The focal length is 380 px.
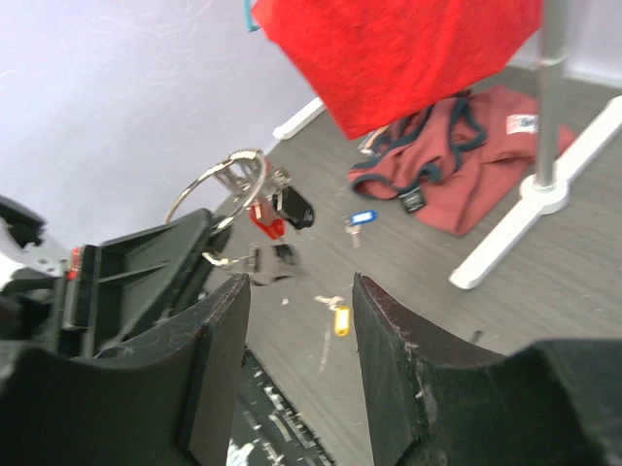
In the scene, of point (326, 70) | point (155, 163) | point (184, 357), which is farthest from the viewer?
point (155, 163)

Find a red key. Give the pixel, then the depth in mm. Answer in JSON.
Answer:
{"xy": [262, 220], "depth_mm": 239}

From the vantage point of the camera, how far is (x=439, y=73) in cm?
51.3

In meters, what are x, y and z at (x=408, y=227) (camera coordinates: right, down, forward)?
(0.171, -0.016, 0.635)

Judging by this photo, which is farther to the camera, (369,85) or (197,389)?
(369,85)

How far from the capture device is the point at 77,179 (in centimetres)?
74.0

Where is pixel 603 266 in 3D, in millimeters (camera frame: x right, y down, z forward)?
(380, 37, 482)

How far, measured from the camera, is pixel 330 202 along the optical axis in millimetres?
738

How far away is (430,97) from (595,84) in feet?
0.971

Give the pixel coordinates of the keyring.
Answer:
[218,183]

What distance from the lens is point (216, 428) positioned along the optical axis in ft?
0.311

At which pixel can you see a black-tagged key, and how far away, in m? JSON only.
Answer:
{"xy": [295, 207], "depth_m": 0.242}

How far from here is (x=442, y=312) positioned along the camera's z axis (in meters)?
0.546

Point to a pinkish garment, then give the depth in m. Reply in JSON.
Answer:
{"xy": [457, 180], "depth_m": 0.601}

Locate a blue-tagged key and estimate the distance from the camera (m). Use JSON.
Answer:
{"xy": [361, 218], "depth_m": 0.683}

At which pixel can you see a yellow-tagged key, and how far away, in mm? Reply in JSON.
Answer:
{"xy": [339, 320], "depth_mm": 606}

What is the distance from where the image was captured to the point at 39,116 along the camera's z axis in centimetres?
65.6

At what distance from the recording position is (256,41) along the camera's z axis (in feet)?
2.652

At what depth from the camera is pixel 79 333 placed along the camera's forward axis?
0.713ft

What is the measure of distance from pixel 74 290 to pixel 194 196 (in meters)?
0.706

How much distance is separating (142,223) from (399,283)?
0.594 metres

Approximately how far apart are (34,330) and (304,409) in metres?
0.413

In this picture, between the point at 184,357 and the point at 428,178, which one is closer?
the point at 184,357
